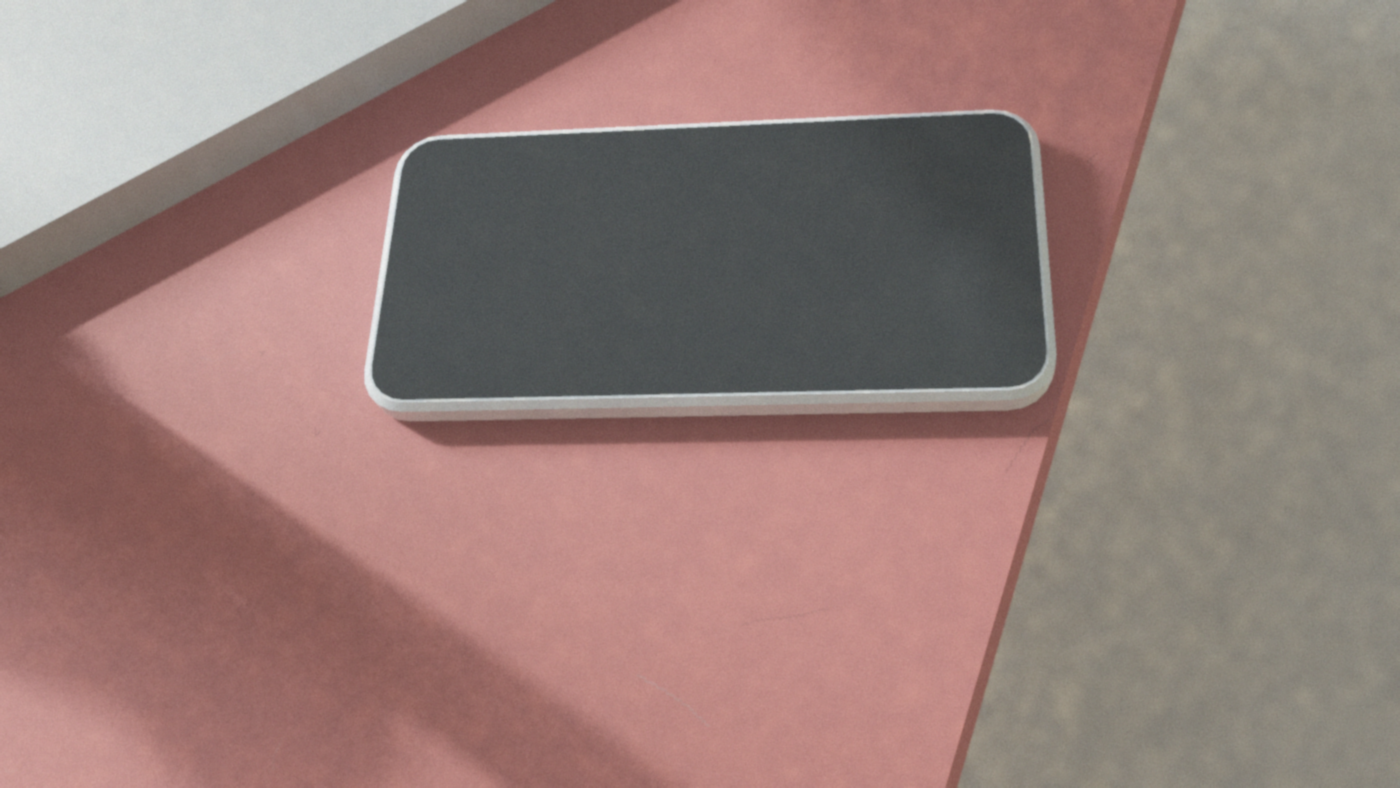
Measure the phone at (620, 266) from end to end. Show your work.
Physical span ≈ 14.2 cm
Opposite edges: (380, 271), (1048, 259)
Apparent span = sqrt((1048 - 380)^2 + (271 - 259)^2) = 668 px
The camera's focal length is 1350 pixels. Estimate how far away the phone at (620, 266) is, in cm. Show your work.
Distance from the camera = focal length * physical span / apparent span = 1350 * 14.2 / 668 = 28.7 cm
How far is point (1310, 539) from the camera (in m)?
1.069
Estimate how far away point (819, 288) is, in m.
0.278
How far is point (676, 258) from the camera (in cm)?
28.6
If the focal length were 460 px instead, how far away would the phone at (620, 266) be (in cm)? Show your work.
Distance from the camera = focal length * physical span / apparent span = 460 * 14.2 / 668 = 9.8 cm
